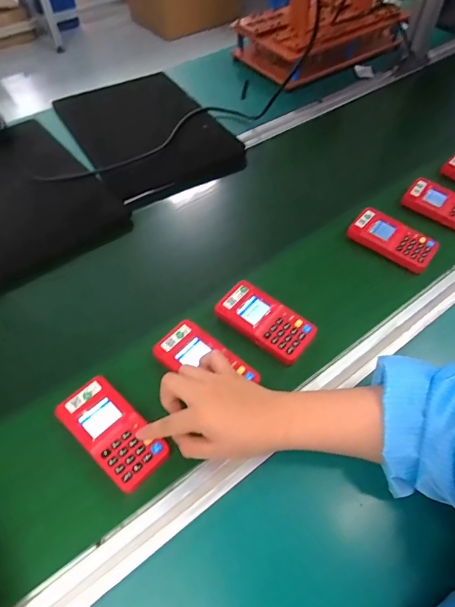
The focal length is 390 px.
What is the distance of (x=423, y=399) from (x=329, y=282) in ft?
2.891

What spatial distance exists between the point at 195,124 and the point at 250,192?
0.477 meters

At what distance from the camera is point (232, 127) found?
0.825 m

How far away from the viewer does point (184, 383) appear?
38.6cm

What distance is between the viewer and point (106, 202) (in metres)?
0.671

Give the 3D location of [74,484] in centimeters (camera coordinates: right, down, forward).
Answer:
(-15.9, 18.9, 39.6)

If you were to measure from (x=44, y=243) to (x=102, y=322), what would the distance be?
14.0cm

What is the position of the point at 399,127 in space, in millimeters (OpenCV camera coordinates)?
(452, -455, 1062)

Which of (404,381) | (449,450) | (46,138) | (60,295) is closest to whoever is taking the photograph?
(449,450)

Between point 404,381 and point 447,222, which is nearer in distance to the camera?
point 404,381

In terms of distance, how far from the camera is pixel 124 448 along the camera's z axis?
392mm

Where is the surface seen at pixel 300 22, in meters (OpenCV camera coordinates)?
(0.152, -0.575, 0.866)

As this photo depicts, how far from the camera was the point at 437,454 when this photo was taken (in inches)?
12.83

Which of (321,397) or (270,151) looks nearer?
(321,397)

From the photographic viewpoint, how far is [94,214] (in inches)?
25.64

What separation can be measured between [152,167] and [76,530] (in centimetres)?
56.6

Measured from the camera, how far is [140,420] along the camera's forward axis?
412 millimetres

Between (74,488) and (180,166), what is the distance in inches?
21.45

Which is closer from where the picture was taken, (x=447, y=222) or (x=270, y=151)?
(x=447, y=222)

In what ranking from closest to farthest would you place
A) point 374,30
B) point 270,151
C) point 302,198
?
point 374,30 < point 270,151 < point 302,198

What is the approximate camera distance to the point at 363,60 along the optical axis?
3.188 feet

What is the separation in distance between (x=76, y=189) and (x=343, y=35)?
657mm

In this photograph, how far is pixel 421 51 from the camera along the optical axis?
3.090ft
